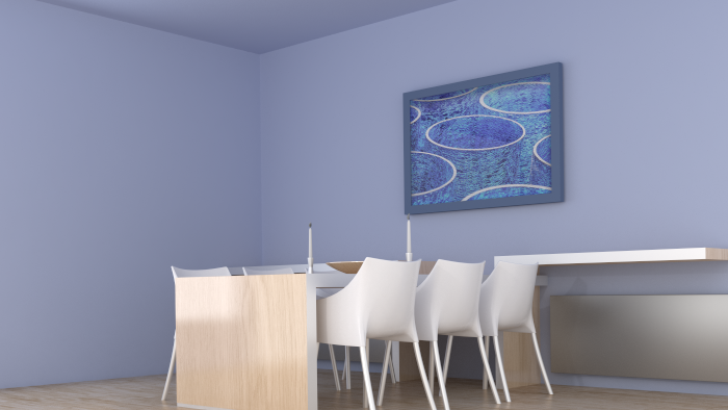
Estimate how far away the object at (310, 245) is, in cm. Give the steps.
Edges: (310, 223), (310, 273)
Actual span ≈ 31.6 cm
Span in pixels = 273 − 223 = 50 px
Focal length ≈ 920 px
Depth = focal length × actual span / span in pixels = 920 × 31.6 / 50 = 581.4 cm
